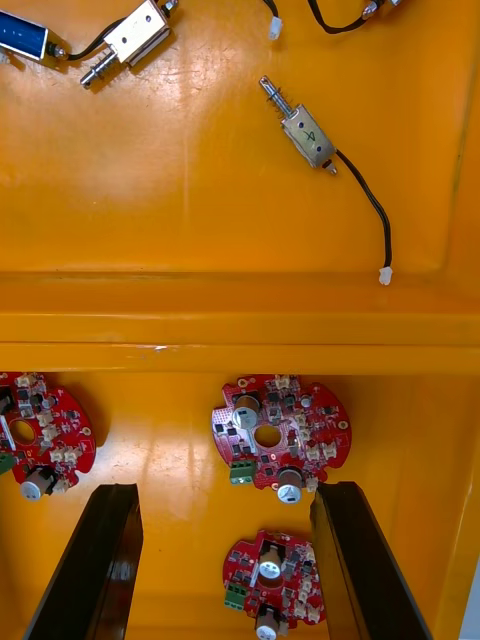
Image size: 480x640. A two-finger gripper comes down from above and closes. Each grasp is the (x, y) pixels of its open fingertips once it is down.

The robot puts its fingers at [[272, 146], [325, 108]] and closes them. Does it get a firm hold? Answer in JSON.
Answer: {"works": true}

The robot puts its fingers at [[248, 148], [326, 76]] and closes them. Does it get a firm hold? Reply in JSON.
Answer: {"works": true}

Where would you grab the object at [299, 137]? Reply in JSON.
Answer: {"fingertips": [[271, 152], [324, 103]]}

